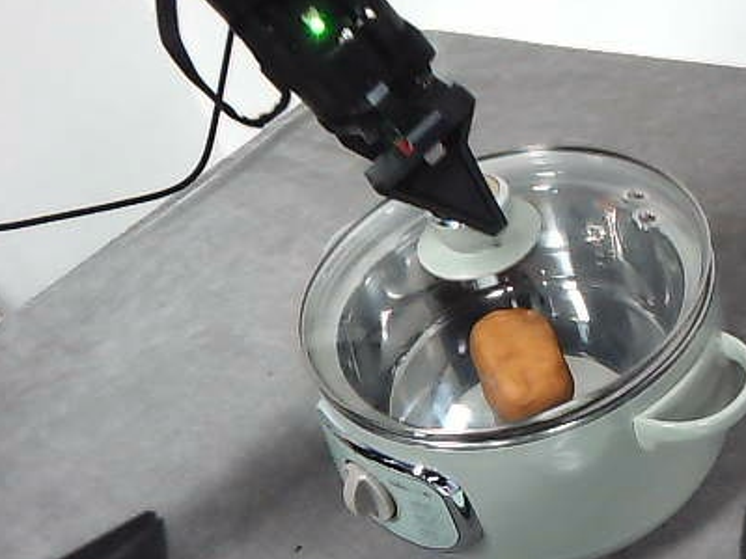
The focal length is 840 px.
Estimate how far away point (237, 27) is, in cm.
38.3
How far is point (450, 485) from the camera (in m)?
0.43
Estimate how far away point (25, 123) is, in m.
1.41
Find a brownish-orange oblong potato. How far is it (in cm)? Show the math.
Pixel: (519, 360)
Endpoints: (479, 376), (558, 346)
Size in the image = sqrt((558 - 479)^2 + (376 - 346)^2) = 85 px
True size ≈ 5.0 cm
Depth = focal length * true size / size in the image = 840 * 5.0 / 85 = 49.4 cm
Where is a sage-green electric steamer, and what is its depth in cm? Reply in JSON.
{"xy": [601, 248], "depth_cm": 53.2}
